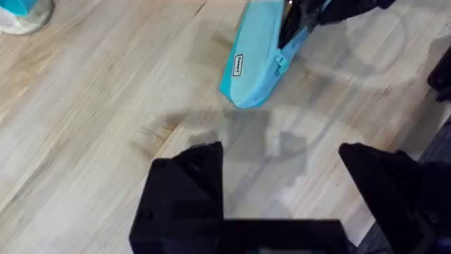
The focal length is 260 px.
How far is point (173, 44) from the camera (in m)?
0.43
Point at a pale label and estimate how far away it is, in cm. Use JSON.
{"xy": [240, 63], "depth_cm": 37.8}
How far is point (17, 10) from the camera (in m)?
0.37
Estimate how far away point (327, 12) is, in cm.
28.0
